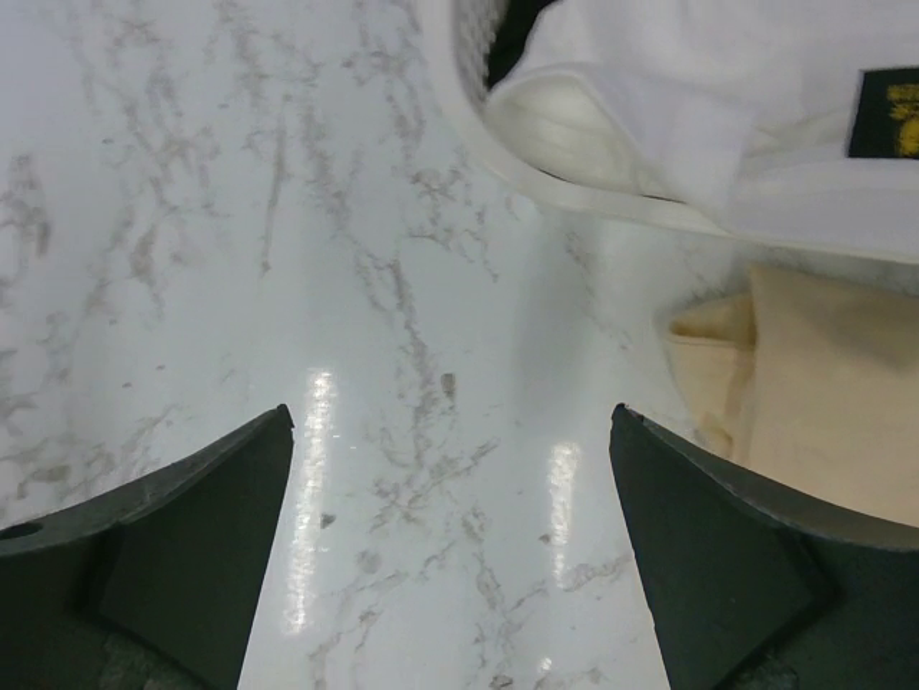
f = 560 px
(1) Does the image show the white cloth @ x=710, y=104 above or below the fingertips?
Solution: above
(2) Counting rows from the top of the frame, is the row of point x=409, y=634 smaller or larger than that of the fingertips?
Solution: larger
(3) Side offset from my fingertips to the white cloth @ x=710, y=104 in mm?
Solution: right: 93 millimetres
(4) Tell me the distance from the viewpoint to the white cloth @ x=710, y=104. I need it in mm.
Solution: 198 millimetres
